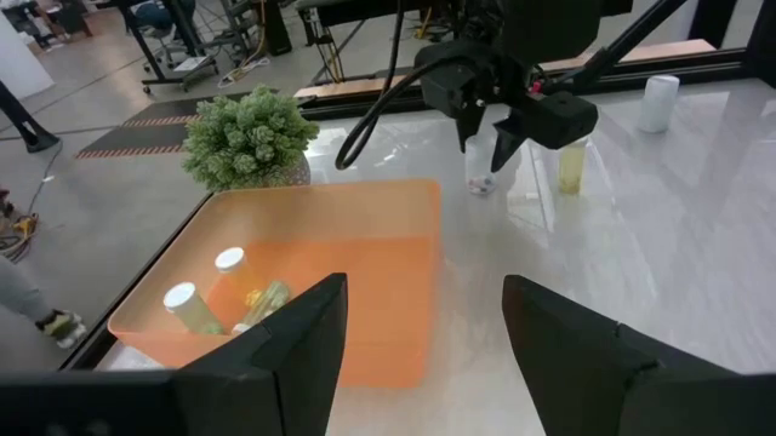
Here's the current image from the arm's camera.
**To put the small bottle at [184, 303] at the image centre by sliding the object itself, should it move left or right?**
right

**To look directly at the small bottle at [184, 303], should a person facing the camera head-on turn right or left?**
right

